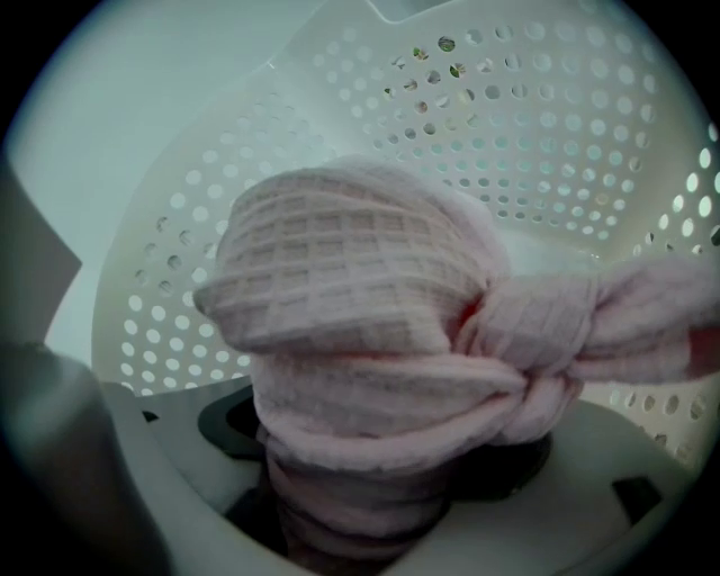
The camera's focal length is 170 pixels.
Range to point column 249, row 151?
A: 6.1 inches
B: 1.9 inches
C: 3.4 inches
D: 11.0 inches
D
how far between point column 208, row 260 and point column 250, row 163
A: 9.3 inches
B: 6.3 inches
A
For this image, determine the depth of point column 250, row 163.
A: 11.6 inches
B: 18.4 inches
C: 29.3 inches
A
